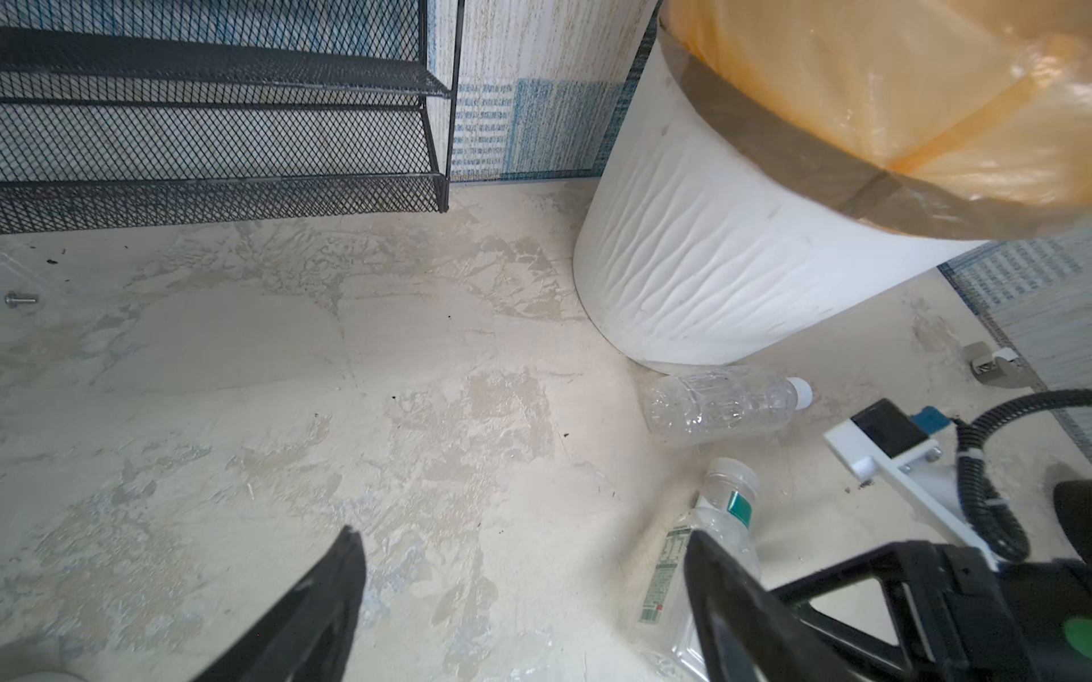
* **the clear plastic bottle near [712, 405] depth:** 12.8 inches
